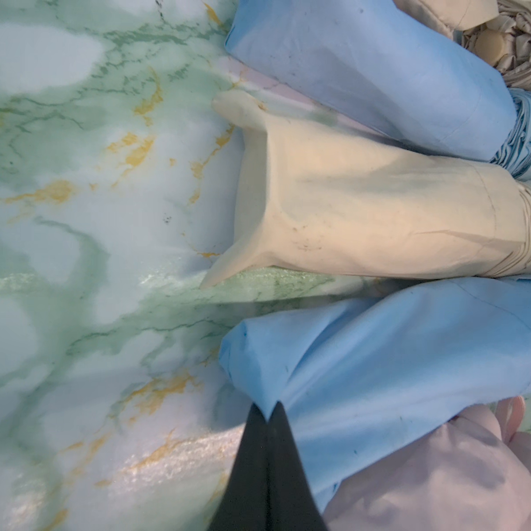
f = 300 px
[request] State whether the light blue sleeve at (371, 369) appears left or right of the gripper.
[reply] right
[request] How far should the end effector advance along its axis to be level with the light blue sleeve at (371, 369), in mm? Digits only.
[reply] 25
